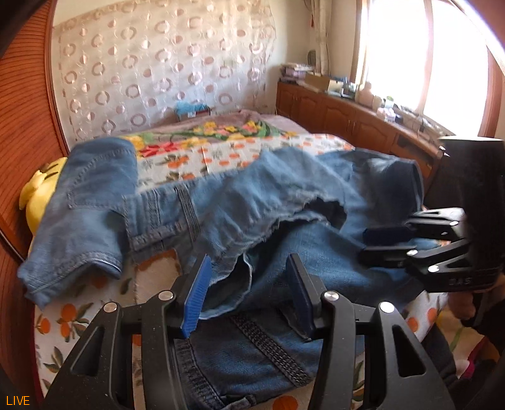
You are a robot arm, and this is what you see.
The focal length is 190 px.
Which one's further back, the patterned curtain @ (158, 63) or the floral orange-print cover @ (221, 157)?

The patterned curtain.

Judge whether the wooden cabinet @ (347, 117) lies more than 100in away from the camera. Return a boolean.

False

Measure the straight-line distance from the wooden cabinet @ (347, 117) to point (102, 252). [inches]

66.2in.

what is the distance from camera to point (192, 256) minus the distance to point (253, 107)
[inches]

-71.2in.

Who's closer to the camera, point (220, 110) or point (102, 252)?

Point (102, 252).

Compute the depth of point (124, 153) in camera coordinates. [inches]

10.3in.

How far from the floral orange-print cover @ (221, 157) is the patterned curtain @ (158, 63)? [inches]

69.0in.

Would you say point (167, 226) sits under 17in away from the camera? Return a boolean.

True

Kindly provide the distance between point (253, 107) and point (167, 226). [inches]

84.4in.

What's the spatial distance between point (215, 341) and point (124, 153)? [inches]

11.7in.

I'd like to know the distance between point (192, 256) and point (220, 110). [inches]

80.3in.

